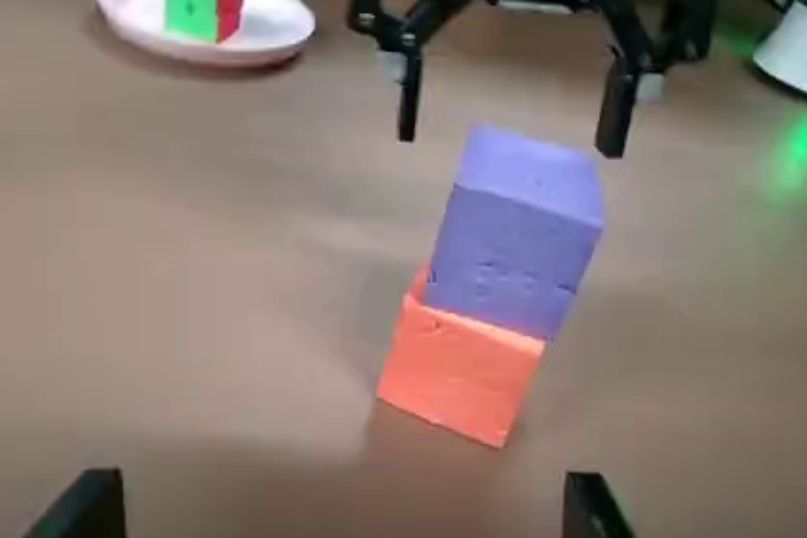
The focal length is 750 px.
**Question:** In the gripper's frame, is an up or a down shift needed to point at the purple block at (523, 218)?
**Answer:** up

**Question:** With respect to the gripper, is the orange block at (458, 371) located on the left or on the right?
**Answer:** right

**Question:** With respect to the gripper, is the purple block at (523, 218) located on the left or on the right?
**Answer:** right

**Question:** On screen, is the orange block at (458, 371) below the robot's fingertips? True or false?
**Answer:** False.

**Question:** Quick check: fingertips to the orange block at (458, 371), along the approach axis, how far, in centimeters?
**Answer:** 16.8

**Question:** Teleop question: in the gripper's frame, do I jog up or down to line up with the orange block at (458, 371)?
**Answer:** down

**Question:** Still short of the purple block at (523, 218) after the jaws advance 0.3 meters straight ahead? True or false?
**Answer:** False.

